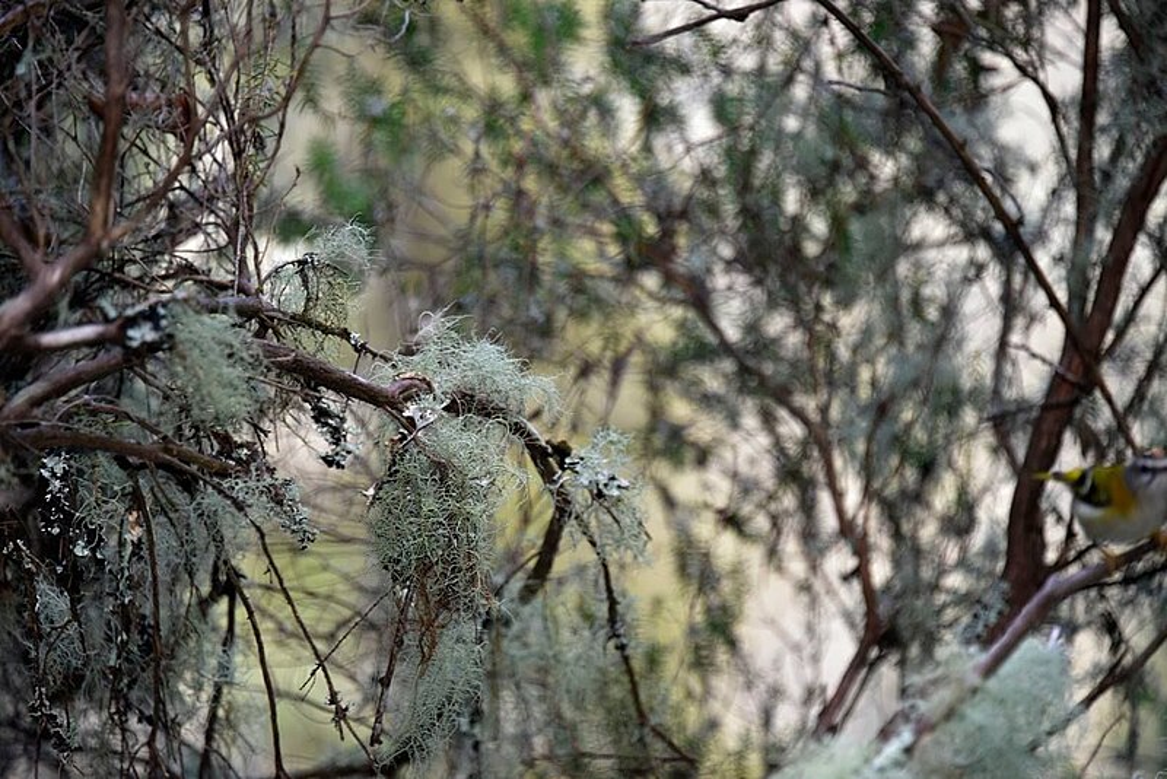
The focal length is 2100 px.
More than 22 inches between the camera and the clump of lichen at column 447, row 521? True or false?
true
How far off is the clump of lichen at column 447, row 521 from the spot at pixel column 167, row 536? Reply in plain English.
As the crow flies, the spot at pixel column 167, row 536 to the clump of lichen at column 447, row 521 is 5.5 inches.
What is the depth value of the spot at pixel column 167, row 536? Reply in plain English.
The camera is separated from the spot at pixel column 167, row 536 by 35.7 inches.
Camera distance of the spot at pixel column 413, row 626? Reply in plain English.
Along the camera's viewing axis, the spot at pixel column 413, row 626 is 34.1 inches out.
